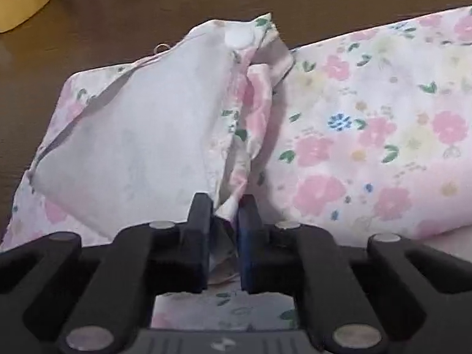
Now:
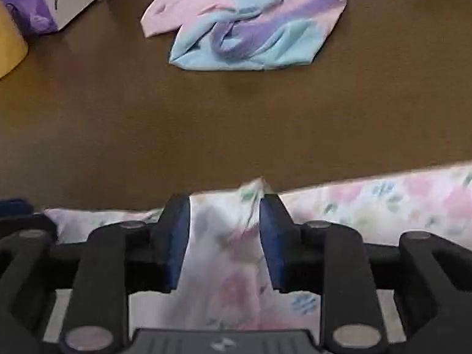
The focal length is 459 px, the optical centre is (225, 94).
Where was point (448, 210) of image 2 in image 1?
[458, 34]
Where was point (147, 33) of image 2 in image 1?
out of view
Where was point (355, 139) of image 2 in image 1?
[370, 4]
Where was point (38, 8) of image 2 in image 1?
out of view
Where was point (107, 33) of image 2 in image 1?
out of view
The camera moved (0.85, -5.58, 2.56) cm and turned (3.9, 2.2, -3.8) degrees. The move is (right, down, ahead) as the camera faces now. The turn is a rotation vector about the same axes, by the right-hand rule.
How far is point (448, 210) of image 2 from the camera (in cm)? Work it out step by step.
Same point in image 1: (458, 34)
Lens distortion: too large to triangulate
Estimated depth ≈ 16.9 cm
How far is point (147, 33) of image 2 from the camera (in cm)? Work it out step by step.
Same point in image 1: out of view, so can't triangulate
Estimated depth ≈ 44.7 cm
